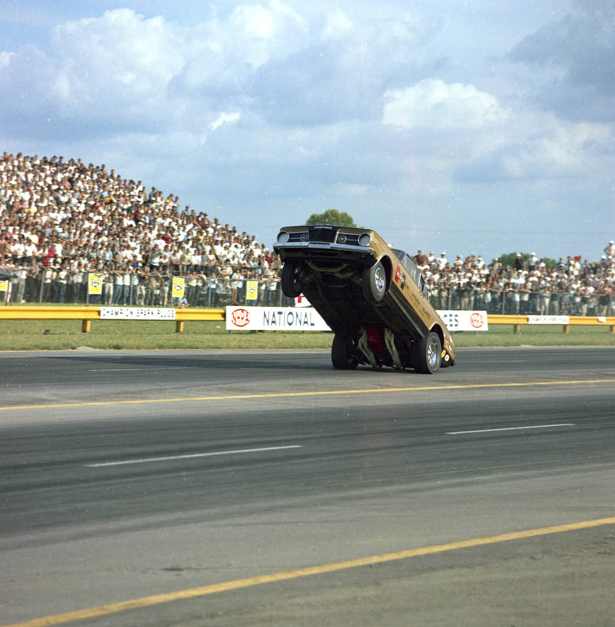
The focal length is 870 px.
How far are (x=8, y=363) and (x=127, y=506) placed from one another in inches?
476

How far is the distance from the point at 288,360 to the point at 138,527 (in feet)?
50.5

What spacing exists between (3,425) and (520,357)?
18.2 meters

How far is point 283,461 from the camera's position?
8109 mm

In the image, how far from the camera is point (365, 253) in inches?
583

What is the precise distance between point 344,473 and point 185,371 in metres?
9.70

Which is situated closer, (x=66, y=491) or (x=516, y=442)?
(x=66, y=491)

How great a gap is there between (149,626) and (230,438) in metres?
5.34

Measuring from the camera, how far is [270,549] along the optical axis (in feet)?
17.3

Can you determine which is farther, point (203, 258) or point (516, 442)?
point (203, 258)

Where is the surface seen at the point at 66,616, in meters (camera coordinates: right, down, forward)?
(-1.13, 1.42, 4.09)

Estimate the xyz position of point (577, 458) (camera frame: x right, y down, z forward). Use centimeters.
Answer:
(276, 148, 894)

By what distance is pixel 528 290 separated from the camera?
39.6 meters

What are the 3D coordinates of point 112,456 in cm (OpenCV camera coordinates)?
(-180, 132, 806)

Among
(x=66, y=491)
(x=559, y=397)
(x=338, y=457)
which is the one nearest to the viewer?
(x=66, y=491)

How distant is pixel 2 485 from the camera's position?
6766mm

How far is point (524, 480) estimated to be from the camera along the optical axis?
25.1ft

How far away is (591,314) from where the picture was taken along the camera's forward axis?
41.2 metres

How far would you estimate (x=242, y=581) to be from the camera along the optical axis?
4641 millimetres

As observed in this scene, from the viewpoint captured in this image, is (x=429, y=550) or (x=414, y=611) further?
(x=429, y=550)

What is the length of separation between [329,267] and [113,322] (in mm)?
18796

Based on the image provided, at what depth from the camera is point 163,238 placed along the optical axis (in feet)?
110

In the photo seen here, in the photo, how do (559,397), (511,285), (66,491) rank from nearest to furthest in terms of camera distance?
(66,491)
(559,397)
(511,285)
